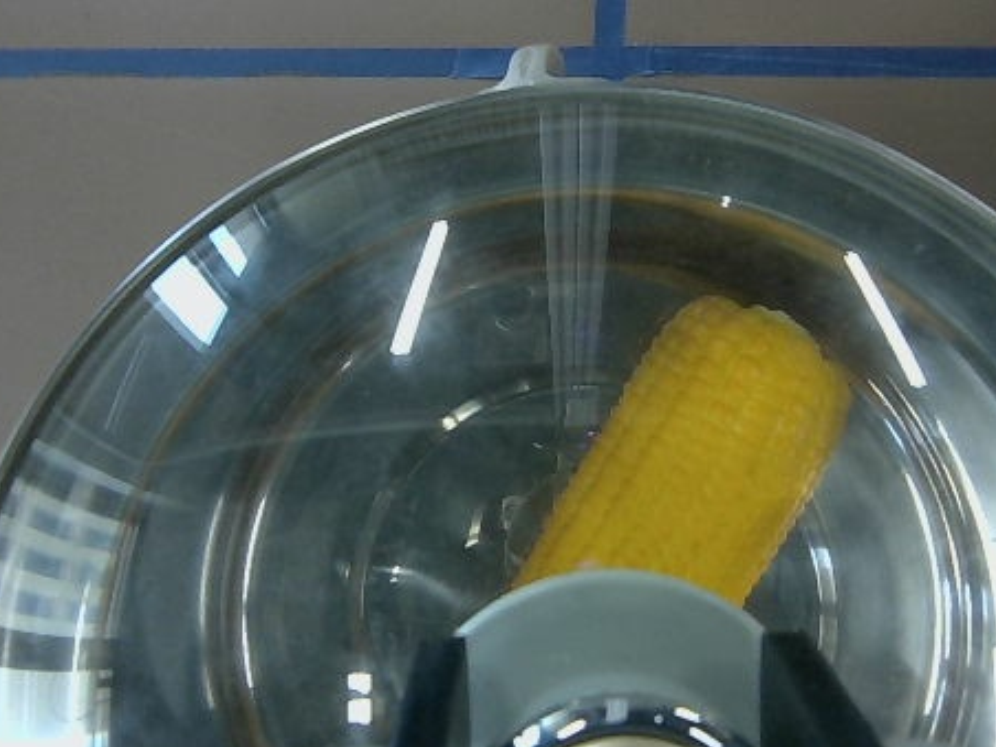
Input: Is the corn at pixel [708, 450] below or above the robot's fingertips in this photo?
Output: Above
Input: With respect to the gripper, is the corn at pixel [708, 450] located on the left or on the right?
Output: Right
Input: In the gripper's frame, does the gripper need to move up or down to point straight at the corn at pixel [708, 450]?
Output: Up
